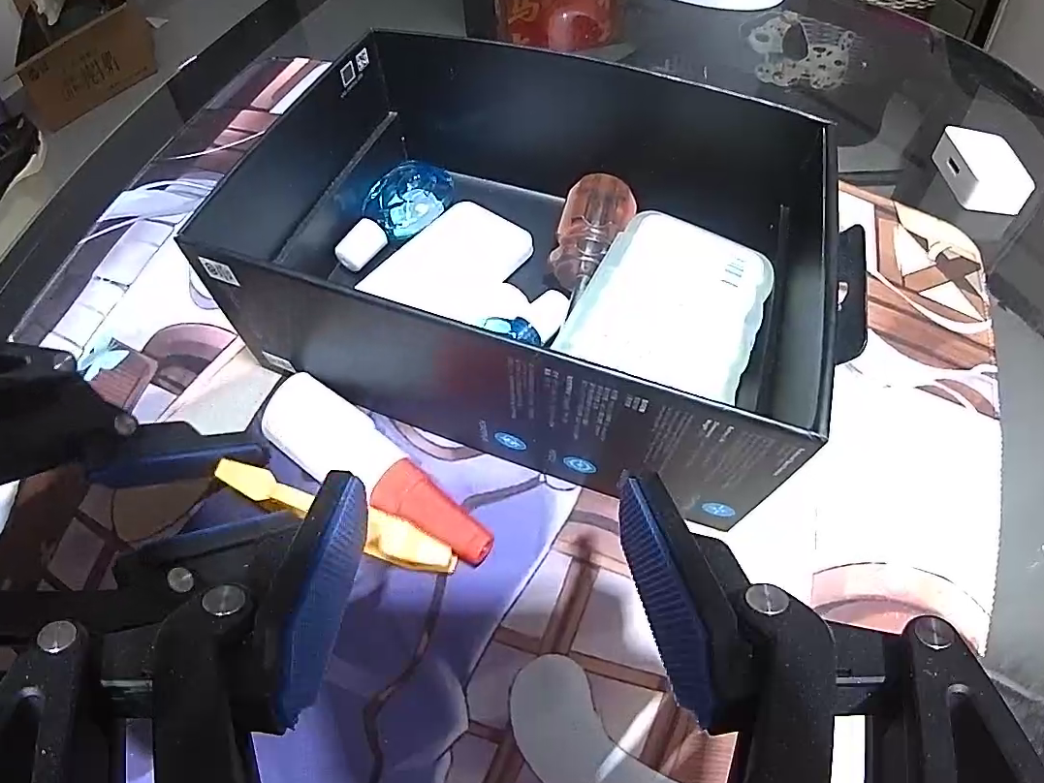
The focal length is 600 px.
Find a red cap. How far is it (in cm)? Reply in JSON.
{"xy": [401, 491], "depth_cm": 16.4}
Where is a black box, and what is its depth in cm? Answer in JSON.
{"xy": [520, 124], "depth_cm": 21.9}
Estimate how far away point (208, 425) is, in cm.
19.9
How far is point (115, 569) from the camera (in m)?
0.124
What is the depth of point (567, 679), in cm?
14.9
